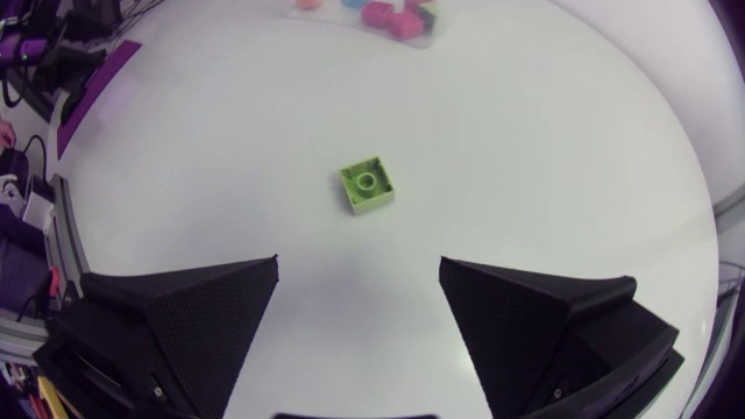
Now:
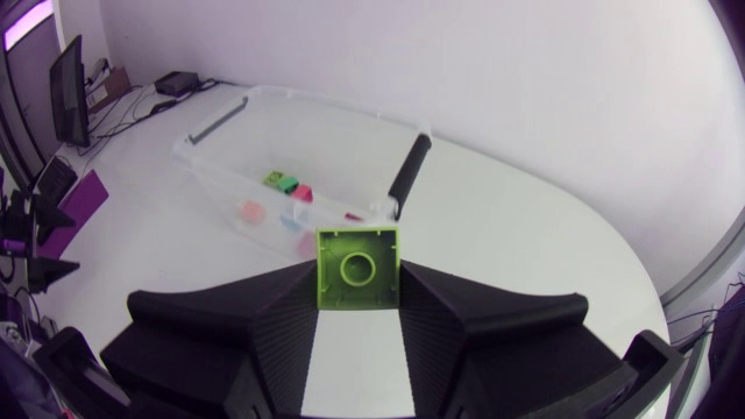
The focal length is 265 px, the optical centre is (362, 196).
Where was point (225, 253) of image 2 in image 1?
[273, 34]
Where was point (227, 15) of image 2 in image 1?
out of view
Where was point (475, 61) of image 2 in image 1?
out of view
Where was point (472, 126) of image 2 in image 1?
out of view
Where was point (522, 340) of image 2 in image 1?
on the gripper
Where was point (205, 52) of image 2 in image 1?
out of view
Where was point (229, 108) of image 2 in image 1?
out of view
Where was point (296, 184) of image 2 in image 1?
out of view
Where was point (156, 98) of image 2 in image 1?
out of view
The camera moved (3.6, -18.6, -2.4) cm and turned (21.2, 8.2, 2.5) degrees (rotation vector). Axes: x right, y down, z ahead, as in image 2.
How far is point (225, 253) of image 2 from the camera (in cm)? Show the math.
In image 1: (273, 34)
Lens distortion: too large to triangulate
Estimated depth ~ 36.8 cm
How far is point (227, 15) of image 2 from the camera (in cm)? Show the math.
In image 1: out of view, so can't triangulate
Estimated depth ~ 60.2 cm
